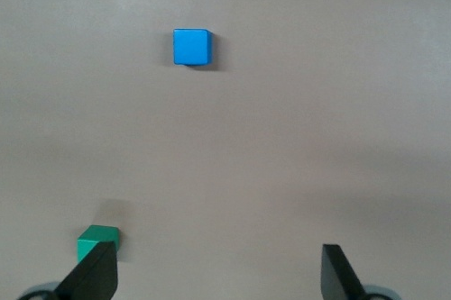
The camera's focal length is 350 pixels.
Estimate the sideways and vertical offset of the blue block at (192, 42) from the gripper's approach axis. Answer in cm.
Move 6.2 cm to the left and 13.8 cm up.

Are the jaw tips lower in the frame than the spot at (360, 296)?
No.

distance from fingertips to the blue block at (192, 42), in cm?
I'd put it at 38.3 cm.

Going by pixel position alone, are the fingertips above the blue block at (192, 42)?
No.

